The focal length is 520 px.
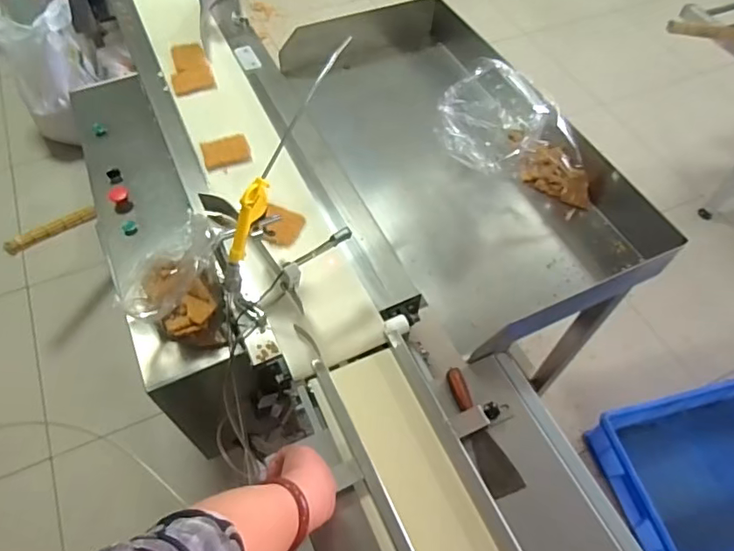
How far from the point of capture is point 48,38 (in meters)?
1.641

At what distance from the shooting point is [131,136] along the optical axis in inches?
47.38

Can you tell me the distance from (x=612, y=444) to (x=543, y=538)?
0.790 metres

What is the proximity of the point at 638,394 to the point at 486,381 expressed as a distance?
1.170 metres

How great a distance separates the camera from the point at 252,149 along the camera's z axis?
1018 millimetres

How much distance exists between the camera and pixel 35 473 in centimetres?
132.6

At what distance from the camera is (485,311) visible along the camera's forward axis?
0.850 metres

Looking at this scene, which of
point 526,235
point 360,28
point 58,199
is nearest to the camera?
point 526,235

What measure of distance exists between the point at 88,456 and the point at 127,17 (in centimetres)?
108.7

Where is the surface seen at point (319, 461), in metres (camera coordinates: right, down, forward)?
(-0.055, 0.214, 0.603)

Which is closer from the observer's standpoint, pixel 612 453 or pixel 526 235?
pixel 526 235

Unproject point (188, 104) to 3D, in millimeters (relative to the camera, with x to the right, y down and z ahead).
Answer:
(-370, -354, 1085)

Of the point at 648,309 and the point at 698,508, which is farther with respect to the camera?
the point at 648,309

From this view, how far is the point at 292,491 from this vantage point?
507mm

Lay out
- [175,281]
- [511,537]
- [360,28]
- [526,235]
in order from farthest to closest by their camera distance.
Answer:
1. [360,28]
2. [526,235]
3. [175,281]
4. [511,537]

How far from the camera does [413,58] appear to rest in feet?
4.020

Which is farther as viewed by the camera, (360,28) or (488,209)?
(360,28)

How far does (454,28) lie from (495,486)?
100.7 cm

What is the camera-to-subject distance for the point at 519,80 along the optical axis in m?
0.918

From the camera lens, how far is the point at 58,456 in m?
1.345

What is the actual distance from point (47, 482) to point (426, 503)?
1118mm

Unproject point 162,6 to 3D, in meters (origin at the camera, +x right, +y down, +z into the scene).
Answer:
(-0.496, -0.650, 1.269)

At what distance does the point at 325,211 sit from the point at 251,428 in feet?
1.601
